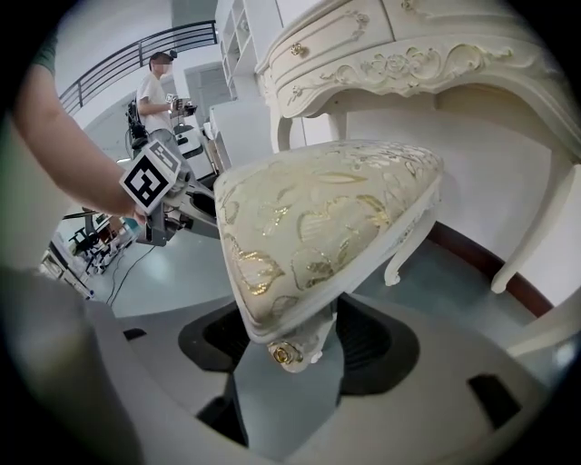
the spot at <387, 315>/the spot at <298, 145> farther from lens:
spot at <298, 145>
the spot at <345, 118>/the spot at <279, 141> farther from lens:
spot at <345, 118>
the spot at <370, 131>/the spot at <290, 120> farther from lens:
spot at <370, 131>
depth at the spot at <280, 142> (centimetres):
48.2
